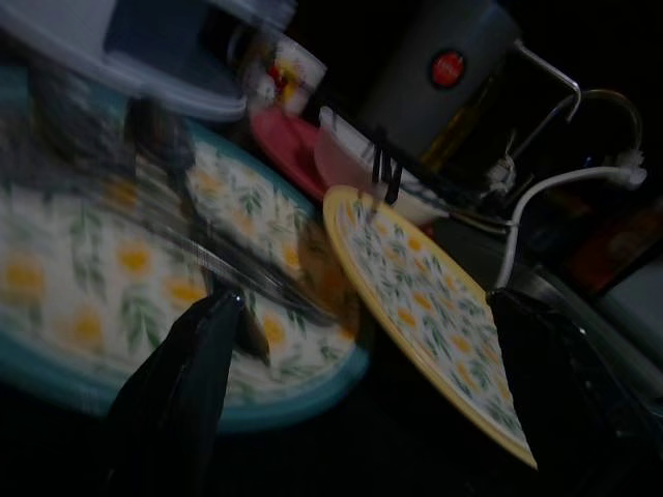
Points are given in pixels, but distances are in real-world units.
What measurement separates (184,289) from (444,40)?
464 millimetres

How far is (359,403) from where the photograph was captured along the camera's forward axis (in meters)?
0.192

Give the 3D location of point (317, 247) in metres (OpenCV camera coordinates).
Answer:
(-0.012, 0.002, 0.271)

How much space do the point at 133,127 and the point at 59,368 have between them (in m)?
0.154

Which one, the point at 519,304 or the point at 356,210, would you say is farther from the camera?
the point at 356,210

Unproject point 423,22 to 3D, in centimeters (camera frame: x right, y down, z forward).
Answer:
(10.5, -27.2, 51.4)

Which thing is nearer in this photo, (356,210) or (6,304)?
(6,304)

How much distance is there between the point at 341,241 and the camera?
0.724 feet

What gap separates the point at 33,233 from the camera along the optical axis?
157 mm

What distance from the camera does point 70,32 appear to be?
28.4 cm

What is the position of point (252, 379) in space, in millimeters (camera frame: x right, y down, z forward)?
(-31, 49, 154)

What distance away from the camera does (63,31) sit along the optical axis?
11.06 inches

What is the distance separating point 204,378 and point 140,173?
168 mm

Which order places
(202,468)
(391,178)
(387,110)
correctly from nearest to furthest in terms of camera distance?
(202,468) → (391,178) → (387,110)

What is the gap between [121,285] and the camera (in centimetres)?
16.1

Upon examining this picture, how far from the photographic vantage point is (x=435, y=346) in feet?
0.800

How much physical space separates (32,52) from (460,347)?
0.340 m

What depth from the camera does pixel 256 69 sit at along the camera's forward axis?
1.463 feet

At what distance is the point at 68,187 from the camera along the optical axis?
0.183 metres

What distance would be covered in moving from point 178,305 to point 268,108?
327 millimetres

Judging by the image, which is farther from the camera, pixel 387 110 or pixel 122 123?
pixel 387 110

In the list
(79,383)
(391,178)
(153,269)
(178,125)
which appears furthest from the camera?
(391,178)

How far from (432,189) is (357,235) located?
0.450 feet
